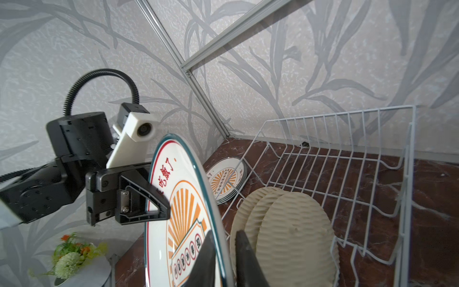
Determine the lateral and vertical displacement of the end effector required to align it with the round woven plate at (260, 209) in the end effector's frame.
It's 57 millimetres right and 116 millimetres down in the gripper's frame.
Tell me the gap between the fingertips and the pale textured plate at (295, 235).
I estimate 197 millimetres.
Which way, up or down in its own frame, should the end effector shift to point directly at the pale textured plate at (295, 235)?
Move the gripper down.
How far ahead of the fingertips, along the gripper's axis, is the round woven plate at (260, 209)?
Close to 127 millimetres.
